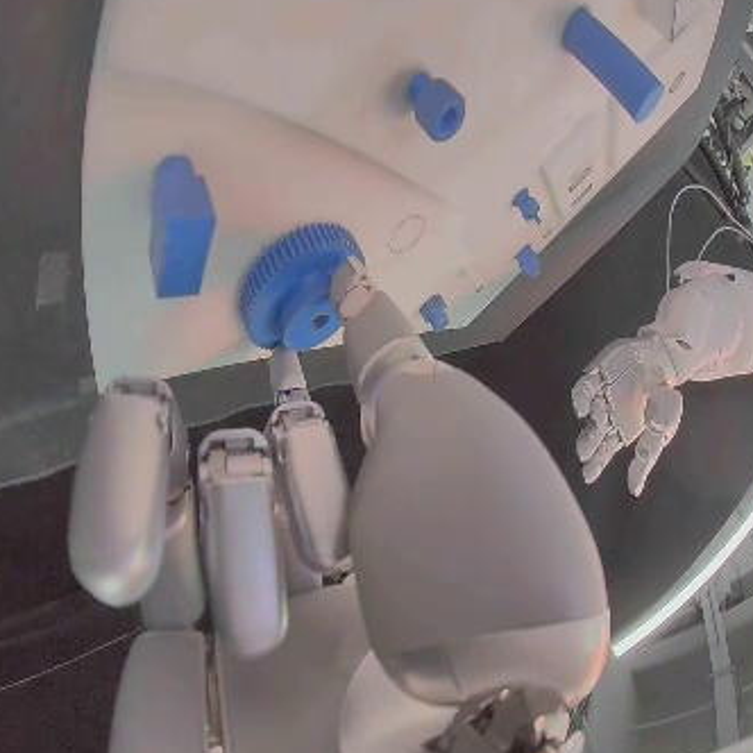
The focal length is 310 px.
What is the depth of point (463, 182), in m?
0.14
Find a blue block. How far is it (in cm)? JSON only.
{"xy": [182, 223], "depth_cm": 5.6}
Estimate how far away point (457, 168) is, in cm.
13.0
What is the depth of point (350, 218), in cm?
12.9
